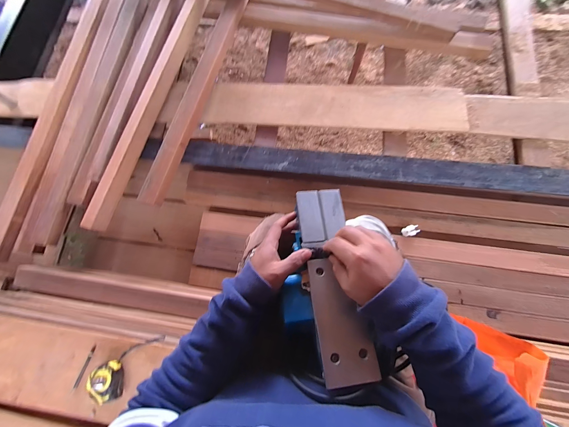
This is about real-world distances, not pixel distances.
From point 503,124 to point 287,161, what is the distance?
0.814 m

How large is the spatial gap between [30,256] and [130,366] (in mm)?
853

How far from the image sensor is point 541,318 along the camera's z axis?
31.85 inches

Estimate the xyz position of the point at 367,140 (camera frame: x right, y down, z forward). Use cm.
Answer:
(66.0, -58.5, 195.5)

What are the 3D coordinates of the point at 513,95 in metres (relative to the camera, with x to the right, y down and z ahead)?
(0.922, -0.476, 0.987)

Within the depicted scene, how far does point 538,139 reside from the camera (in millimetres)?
896

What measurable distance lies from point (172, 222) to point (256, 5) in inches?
41.64

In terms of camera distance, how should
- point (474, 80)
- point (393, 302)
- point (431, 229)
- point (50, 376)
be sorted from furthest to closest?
1. point (474, 80)
2. point (431, 229)
3. point (50, 376)
4. point (393, 302)

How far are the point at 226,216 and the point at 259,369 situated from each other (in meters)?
0.731

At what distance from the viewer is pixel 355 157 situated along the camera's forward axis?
0.940m

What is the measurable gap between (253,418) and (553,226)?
1.169 meters

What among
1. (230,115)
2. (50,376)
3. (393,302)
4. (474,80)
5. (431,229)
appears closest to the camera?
(393,302)

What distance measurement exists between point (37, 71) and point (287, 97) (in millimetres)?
1569

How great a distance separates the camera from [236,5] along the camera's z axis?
1.069 meters

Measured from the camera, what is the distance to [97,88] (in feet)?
3.411

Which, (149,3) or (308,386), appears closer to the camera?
(308,386)

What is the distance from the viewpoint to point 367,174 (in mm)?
935

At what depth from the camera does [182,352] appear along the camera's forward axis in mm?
358

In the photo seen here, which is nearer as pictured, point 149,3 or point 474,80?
point 149,3

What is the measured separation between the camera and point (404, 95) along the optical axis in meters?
0.972

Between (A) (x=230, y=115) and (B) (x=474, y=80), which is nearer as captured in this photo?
(A) (x=230, y=115)

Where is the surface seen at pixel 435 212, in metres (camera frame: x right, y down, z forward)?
(0.560, -0.005, 0.911)

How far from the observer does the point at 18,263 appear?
40.96 inches
